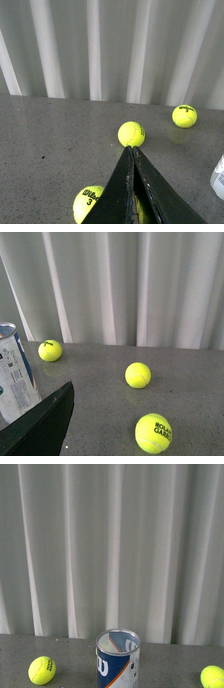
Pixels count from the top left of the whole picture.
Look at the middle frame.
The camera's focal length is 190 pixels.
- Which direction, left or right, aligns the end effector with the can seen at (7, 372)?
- Should be left.
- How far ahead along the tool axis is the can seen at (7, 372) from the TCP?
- Roughly 0.175 meters.
